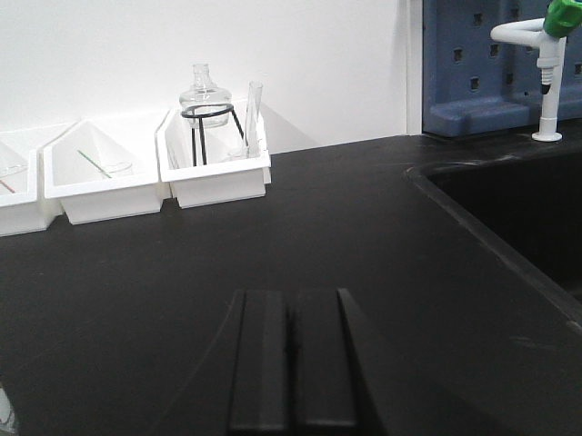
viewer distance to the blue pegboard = 83.4 cm
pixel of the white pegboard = not found
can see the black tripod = yes
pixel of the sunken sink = x=518, y=208
